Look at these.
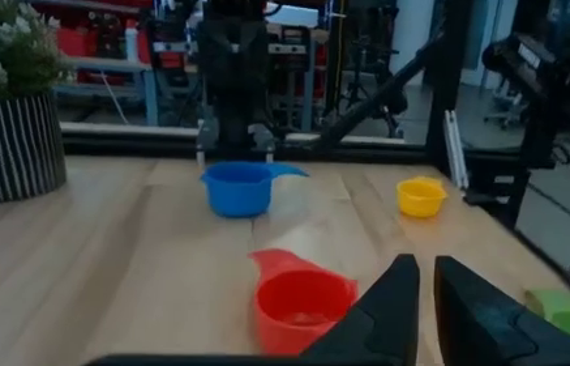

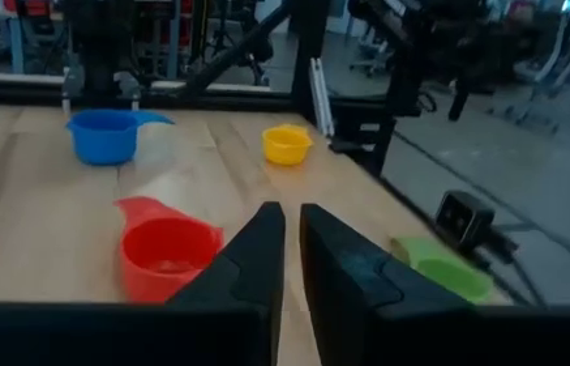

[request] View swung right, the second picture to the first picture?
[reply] No.
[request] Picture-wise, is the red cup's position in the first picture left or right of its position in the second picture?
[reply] Right.
